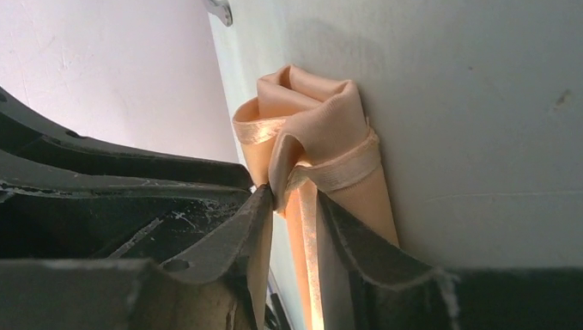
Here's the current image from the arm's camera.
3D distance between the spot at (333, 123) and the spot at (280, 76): 6.3 cm
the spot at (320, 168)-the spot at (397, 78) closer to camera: the spot at (397, 78)
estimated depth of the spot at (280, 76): 16.0 cm
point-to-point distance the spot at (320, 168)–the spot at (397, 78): 3.6 cm
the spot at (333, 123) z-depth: 10.6 cm
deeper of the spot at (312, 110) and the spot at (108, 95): the spot at (108, 95)
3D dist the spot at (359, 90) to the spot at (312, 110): 1.5 cm
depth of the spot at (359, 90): 11.0 cm
